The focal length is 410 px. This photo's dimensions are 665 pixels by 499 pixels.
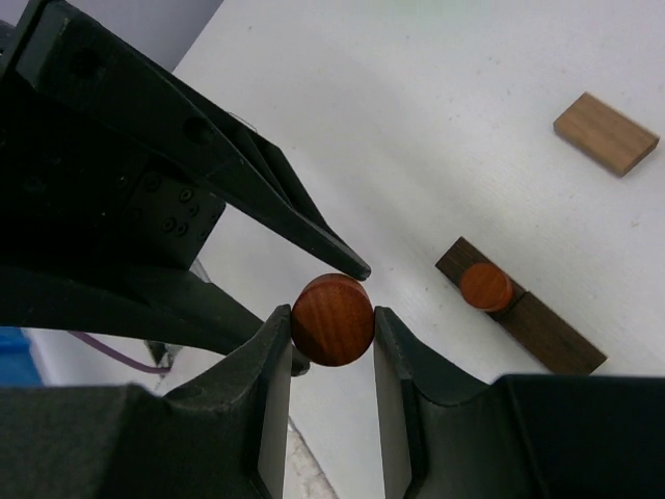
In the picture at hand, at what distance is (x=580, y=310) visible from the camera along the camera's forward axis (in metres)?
0.27

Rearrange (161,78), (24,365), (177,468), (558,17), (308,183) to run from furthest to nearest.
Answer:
(24,365), (308,183), (558,17), (161,78), (177,468)

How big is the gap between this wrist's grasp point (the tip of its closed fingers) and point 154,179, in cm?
8.8

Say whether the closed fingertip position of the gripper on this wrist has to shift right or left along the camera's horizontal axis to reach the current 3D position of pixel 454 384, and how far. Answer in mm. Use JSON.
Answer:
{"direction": "right", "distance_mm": 23}

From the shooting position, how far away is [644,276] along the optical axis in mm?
258

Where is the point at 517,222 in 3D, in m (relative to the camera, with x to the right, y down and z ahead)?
(0.130, -0.024, 0.300)

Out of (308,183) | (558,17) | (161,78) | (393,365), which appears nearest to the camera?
(393,365)

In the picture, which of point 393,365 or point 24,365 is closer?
point 393,365

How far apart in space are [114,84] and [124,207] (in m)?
0.05

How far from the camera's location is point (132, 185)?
6.13 inches

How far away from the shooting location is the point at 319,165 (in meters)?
0.40

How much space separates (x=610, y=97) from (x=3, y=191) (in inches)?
13.66

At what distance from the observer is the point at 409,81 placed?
14.48 inches

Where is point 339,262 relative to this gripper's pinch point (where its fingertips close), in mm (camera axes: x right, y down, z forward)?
(1, -15, 6)

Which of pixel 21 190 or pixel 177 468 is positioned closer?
pixel 177 468

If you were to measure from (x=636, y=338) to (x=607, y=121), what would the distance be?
0.14m

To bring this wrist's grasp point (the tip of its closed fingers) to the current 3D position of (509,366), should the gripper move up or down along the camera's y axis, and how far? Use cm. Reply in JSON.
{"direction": "down", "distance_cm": 6.0}

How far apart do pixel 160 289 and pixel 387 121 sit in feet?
0.93

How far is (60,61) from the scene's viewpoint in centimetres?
10.7

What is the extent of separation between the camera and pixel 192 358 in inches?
17.31

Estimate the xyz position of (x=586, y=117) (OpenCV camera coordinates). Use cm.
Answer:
(16.8, -9.5, 27.7)

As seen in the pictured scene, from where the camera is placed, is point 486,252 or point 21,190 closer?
point 21,190

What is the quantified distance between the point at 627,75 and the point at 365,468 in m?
0.35

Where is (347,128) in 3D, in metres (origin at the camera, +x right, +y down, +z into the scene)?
(0.006, -0.123, 0.394)

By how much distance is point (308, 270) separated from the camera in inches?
15.31

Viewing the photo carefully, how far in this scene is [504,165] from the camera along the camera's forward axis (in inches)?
12.28

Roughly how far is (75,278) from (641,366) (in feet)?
1.00
